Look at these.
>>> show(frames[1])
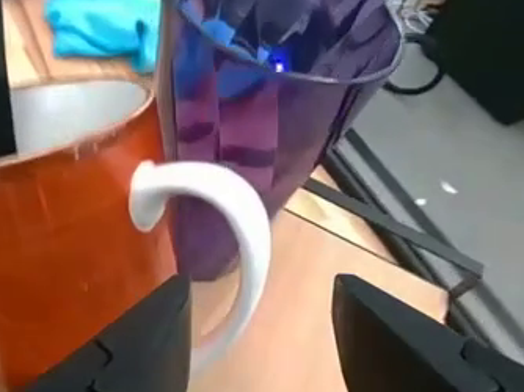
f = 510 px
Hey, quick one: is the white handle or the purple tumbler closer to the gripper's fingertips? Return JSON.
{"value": "white handle"}

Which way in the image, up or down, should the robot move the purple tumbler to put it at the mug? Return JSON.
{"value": "down"}

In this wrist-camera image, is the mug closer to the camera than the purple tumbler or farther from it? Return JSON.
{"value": "closer"}

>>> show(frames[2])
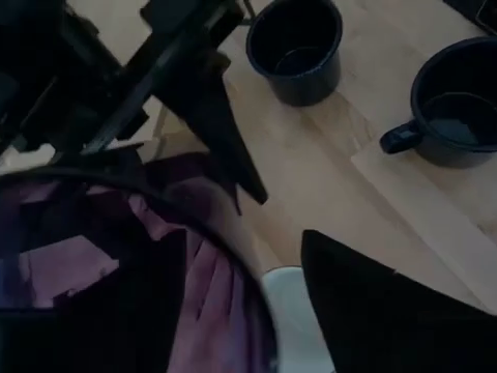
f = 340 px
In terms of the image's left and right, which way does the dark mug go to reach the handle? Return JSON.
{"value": "left"}

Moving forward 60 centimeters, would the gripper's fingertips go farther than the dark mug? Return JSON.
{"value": true}

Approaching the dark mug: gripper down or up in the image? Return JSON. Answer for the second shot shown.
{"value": "up"}

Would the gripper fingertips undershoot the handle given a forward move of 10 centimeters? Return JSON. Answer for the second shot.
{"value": true}

